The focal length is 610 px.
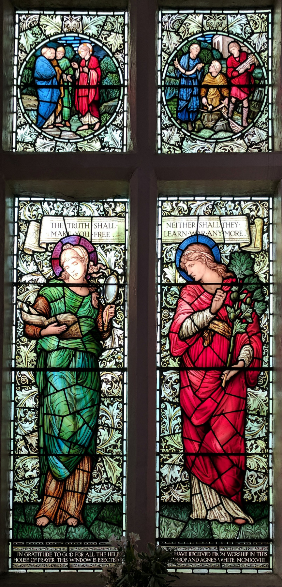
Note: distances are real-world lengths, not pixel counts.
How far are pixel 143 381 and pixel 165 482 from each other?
60 centimetres

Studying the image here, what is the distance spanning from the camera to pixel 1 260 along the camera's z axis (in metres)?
3.35

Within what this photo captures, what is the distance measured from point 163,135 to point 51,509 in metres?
2.21

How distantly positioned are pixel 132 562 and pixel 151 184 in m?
1.91

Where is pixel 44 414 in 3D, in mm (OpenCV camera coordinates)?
(-541, 678, 3389)

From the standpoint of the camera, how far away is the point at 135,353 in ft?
10.6

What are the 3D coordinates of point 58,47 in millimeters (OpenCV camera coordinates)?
(-496, -1474, 3635)

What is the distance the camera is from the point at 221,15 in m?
3.65

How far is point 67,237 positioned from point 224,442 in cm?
147

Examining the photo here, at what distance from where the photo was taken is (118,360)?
11.3 ft

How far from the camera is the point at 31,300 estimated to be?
3492mm

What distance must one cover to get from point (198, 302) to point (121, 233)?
60cm

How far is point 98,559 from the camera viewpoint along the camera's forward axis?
3.28 meters

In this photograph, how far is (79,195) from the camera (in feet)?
11.6

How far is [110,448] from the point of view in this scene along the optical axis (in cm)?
338

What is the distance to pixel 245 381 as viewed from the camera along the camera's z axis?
3416 millimetres

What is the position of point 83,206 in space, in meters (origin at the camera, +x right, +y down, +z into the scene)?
(-0.34, -0.51, 3.57)

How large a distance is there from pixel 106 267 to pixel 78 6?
5.22 ft
